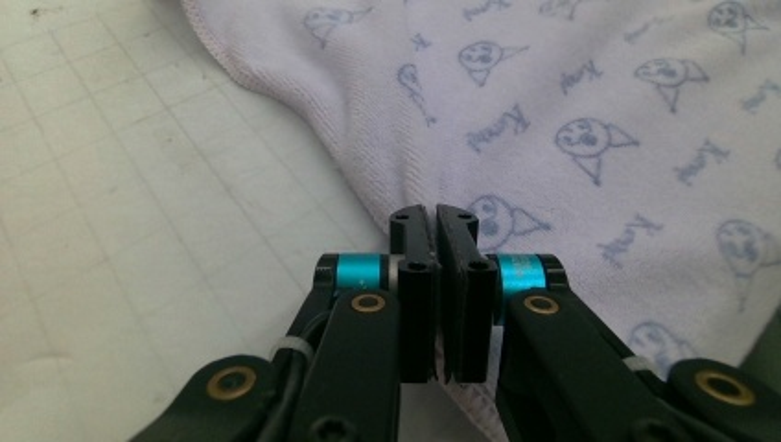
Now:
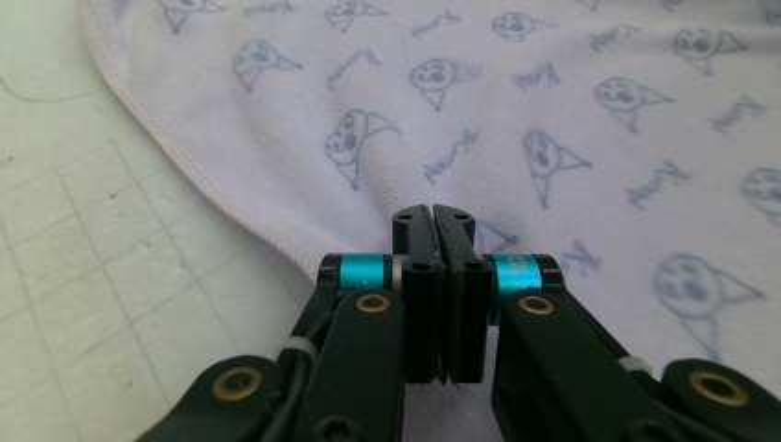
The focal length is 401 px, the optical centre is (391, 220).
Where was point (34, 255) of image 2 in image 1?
[88, 69]
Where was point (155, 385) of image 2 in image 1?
[188, 144]
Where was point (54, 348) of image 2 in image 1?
[111, 122]
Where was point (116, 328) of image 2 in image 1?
[156, 113]
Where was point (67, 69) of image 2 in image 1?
out of view
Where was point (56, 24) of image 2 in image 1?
out of view
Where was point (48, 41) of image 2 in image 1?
out of view
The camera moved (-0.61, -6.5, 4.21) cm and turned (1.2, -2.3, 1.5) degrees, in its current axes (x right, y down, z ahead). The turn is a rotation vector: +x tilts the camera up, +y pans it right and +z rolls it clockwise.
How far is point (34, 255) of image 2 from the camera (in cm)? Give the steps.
Same point in image 1: (88, 69)
Lens distortion: small
Without the rotation = (88, 69) rotated by (-1.2, 2.3, -1.5) degrees = (111, 90)
Shift in y = 90 − 255 = -165 px
Pixels from centre = 90 − 220 = -130 px
Depth = (focal length × move down − pixels from centre × move ahead) / shift = (401 × (-6.5) − (-130) × 4.21) / (-165) = (-2606.5 − (-547.3)) / (-165) = -2059.2 / (-165) = 12.5 cm
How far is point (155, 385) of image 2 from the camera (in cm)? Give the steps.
Same point in image 1: (188, 144)
Lens distortion: small
Without the rotation = (188, 144) rotated by (-1.2, 2.3, -1.5) degrees = (207, 159)
Shift in y = 159 − 385 = -226 px
Pixels from centre = 159 − 220 = -61 px
Depth = (focal length × move down − pixels from centre × move ahead) / shift = (401 × (-6.5) − (-61) × 4.21) / (-226) = (-2606.5 − (-256.81)) / (-226) = -2349.69 / (-226) = 10.4 cm
